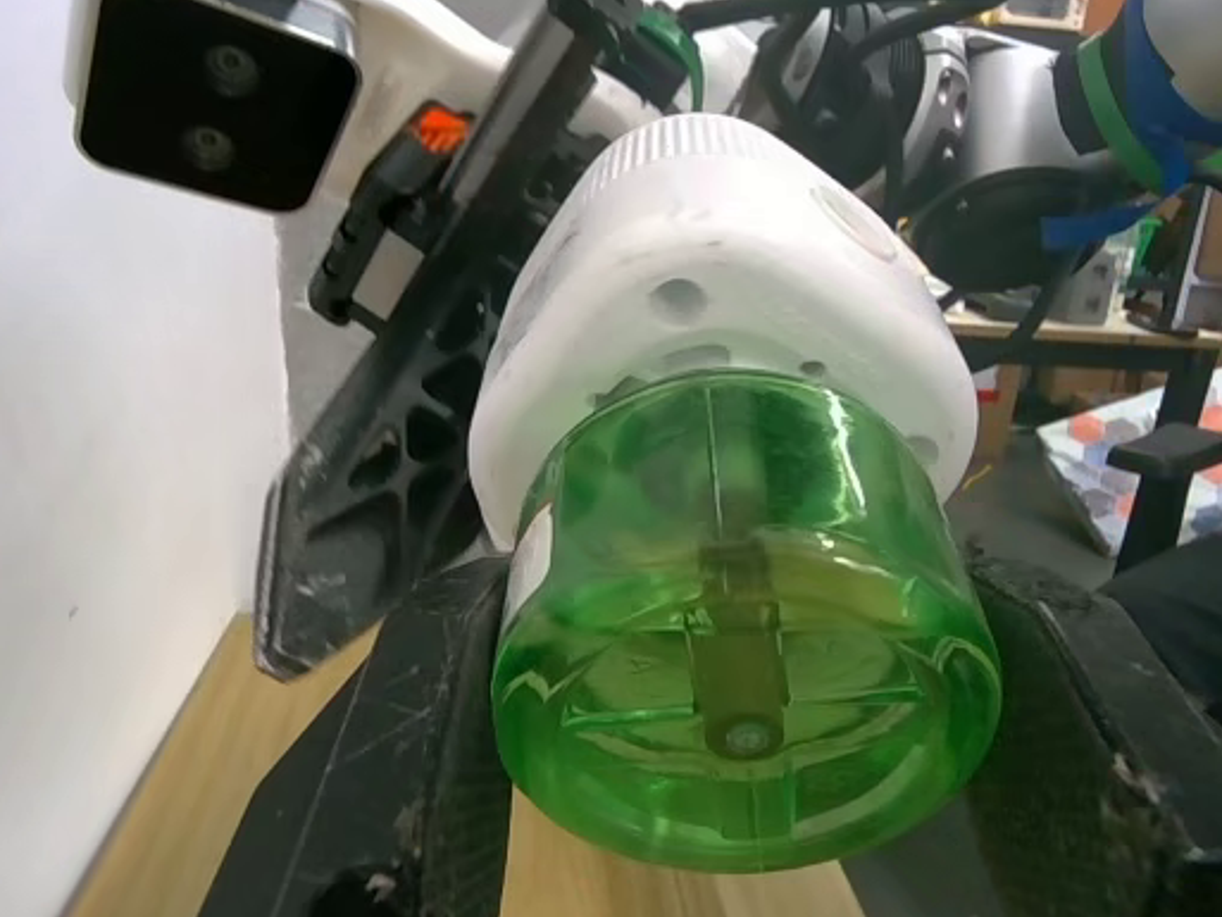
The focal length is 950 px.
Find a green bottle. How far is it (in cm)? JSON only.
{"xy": [749, 675], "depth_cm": 7.4}
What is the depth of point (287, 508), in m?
0.120
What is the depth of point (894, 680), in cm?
7.4
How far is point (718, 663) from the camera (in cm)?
7.3
